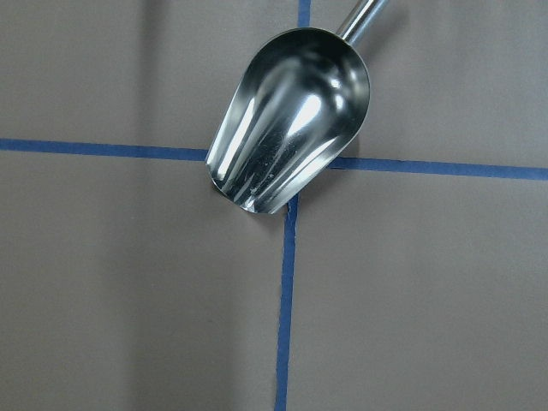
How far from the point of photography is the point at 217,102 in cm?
33.9

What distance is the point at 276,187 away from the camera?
0.318 meters

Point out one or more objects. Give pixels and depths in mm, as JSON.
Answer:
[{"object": "metal scoop", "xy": [291, 120], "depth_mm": 314}]

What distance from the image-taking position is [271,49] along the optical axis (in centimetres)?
30.0

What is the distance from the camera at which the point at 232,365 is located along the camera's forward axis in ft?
1.084

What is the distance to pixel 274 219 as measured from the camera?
335 millimetres

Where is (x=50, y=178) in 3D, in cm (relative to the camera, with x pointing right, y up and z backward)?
(-19.1, 2.2, -33.8)

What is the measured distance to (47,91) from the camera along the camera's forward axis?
340 mm

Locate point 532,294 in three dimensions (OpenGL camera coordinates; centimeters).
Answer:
(21.5, -7.6, -32.9)

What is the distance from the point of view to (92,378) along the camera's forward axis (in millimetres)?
331

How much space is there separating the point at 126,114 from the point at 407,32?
0.820ft

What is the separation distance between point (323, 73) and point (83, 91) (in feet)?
0.672

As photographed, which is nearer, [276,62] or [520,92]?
[276,62]

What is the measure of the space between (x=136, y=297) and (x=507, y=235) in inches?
12.43

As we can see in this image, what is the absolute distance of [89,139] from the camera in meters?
0.339

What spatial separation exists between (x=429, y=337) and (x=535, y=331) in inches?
3.49
